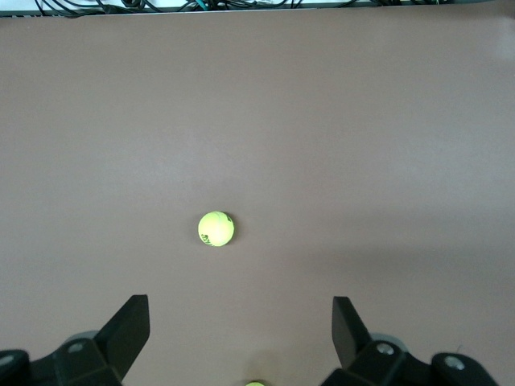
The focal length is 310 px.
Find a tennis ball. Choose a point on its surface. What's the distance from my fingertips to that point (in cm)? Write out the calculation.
Where the fingertips would meet: at (240, 314), depth ≈ 16.4 cm
Tennis ball: at (215, 225), depth ≈ 58.6 cm
Ahead = object depth - fingertip depth = 58.6 - 16.4 = 42.2 cm
Right of the fingertips ≈ -7.4 cm
Down from the fingertips ≈ -0.8 cm
Straight-line distance = √(ahead² + right² + down²) = √(42.2² + (-7.4)² + (-0.8)²) = 42.9 cm
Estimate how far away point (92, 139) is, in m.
0.650
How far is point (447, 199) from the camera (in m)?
0.619
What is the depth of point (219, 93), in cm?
63.3
